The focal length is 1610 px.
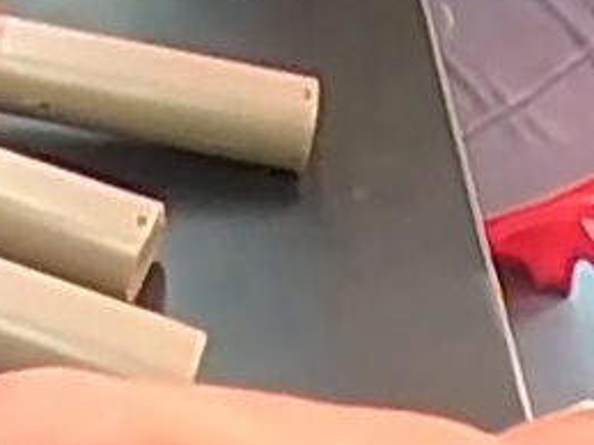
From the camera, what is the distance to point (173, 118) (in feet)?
1.641

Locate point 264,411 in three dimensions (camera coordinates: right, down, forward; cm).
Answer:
(-0.4, 2.4, 20.4)

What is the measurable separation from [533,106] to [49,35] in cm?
39.8

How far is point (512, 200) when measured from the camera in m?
0.897

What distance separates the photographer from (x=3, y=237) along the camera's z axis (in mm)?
450

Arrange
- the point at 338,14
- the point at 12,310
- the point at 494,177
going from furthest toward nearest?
the point at 494,177, the point at 338,14, the point at 12,310

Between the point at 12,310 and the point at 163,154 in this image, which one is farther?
the point at 163,154

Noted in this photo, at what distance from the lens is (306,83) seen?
1.649 ft

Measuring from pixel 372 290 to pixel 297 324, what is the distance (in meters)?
0.027

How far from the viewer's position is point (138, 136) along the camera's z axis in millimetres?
502

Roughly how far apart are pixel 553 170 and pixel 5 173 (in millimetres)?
500

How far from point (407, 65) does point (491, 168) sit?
0.219 m

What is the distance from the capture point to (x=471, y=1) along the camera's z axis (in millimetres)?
812

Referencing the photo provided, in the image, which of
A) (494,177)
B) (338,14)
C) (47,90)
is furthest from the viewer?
(494,177)

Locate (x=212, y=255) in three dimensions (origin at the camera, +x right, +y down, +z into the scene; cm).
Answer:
(-2.7, 1.1, 51.5)

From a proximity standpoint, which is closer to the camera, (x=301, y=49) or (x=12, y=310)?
(x=12, y=310)

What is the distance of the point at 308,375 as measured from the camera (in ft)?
1.785

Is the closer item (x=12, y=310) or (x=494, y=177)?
(x=12, y=310)

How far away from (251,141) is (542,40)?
38.7 centimetres

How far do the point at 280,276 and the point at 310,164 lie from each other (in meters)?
0.040

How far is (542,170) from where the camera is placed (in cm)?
89.4

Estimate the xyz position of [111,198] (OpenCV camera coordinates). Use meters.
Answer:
(-0.053, -0.007, 0.460)

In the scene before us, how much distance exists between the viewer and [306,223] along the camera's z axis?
513mm
